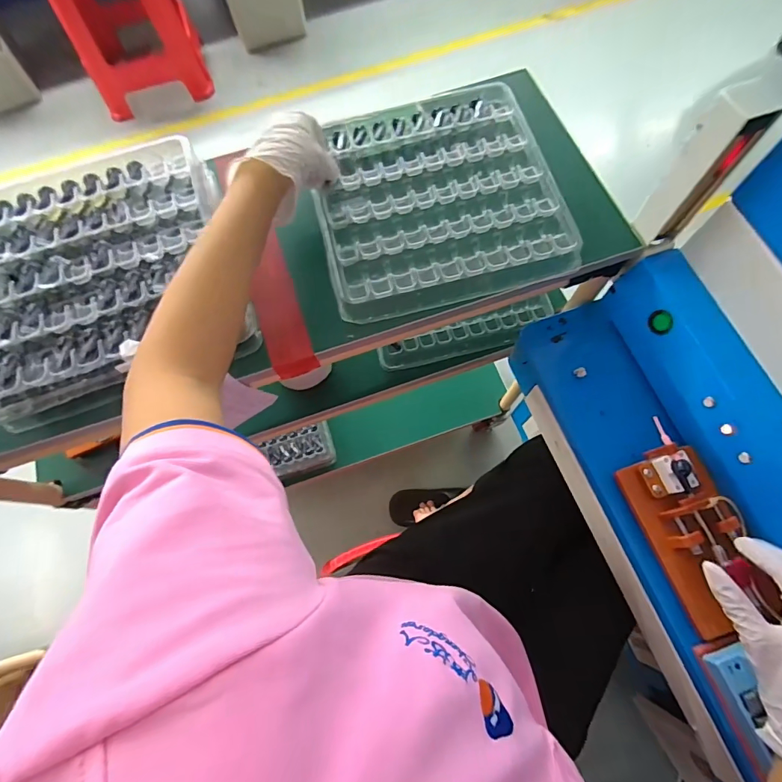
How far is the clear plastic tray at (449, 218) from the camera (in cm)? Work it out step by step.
Endpoints: (321, 233), (550, 171)
Actual size ≈ 26.6 cm
Size in the image = √((550 - 321)² + (233 - 171)²) = 237 px
Focal length ≈ 420 px
Depth = focal length × actual size / size in the image = 420 × 26.6 / 237 = 47.1 cm
